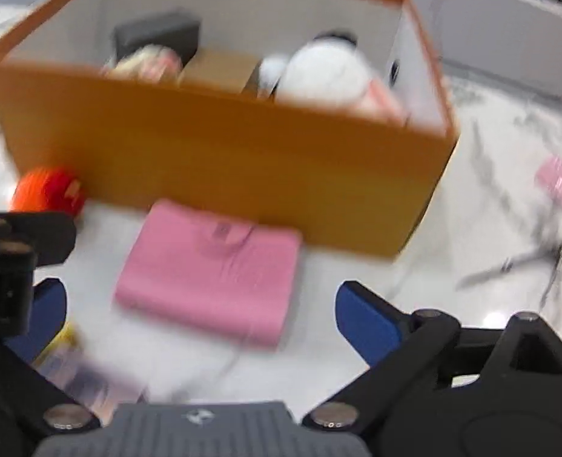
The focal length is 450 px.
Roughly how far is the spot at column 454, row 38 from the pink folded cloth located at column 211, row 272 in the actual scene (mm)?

about 1394 mm

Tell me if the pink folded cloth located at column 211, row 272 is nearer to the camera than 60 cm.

yes

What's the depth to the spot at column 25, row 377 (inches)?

about 2.5 in

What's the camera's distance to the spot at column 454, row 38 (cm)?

about 133.8 cm

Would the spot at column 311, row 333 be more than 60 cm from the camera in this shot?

no

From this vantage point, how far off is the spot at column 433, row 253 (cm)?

about 33.4 cm

